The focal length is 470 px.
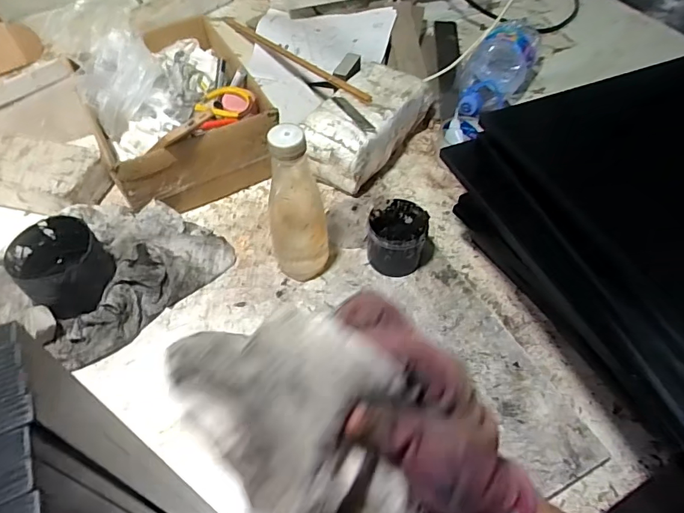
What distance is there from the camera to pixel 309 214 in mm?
564

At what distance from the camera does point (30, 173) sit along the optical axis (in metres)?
0.696

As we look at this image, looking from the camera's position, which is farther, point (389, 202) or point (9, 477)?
point (389, 202)

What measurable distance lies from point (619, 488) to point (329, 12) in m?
1.006

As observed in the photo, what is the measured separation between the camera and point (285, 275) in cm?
66.1

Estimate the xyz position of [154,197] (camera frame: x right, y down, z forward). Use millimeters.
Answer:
(-274, -85, 688)

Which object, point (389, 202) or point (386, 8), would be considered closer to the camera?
point (389, 202)

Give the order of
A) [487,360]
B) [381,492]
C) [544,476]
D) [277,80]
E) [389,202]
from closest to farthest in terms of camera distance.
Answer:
1. [381,492]
2. [544,476]
3. [487,360]
4. [389,202]
5. [277,80]

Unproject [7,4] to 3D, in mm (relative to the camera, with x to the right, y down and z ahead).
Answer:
(-753, -568, 1064)

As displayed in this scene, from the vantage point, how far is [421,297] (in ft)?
2.131

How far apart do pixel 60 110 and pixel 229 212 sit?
468 millimetres

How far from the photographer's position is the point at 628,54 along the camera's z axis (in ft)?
3.321

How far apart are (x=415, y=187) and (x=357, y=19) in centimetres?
45.7

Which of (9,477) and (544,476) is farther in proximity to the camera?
(544,476)

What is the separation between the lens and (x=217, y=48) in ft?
2.884

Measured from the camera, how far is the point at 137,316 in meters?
0.606

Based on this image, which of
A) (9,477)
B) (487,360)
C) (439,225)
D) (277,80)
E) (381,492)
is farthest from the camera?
(277,80)

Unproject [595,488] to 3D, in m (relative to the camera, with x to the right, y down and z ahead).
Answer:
(0.267, 0.244, 0.497)

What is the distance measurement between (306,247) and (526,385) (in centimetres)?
31.6

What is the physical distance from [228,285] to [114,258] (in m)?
0.166

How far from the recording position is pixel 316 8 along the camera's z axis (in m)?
1.052

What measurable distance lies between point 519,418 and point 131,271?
20.49 inches

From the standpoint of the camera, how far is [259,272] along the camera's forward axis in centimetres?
66.9
